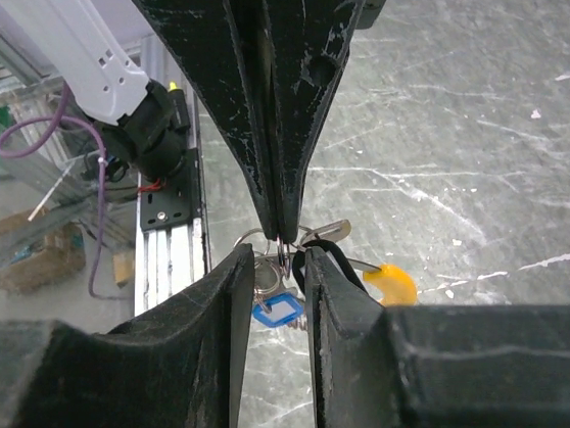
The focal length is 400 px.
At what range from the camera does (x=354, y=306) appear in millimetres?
79

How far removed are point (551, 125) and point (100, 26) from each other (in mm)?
521

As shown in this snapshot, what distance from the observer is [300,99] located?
0.102 metres

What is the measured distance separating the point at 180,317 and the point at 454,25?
64.5 cm

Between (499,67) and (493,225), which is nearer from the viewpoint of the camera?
(493,225)

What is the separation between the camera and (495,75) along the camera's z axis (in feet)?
1.726

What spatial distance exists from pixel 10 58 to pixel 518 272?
2.660 feet

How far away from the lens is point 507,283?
41.0 centimetres

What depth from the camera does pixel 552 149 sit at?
463 mm

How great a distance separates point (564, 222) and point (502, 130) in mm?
134

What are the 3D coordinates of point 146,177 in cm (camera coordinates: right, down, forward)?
(-18.6, -5.0, 54.3)

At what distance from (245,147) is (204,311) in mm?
54

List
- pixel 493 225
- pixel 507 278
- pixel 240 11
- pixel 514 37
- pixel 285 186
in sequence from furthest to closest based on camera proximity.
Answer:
pixel 514 37
pixel 493 225
pixel 507 278
pixel 285 186
pixel 240 11

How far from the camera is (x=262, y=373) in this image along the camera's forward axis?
1.389 ft

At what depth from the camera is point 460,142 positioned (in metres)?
0.493

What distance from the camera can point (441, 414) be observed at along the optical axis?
31 millimetres

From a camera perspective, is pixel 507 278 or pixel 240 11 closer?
pixel 240 11

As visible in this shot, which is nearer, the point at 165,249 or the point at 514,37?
the point at 165,249

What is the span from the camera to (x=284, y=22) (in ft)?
0.261

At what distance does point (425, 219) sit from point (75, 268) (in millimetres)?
680

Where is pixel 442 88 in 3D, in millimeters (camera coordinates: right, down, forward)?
(214, -171, 534)

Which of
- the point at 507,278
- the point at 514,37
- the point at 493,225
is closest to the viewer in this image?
the point at 507,278

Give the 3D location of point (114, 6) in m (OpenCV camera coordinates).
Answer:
(-0.284, -0.346, 0.662)
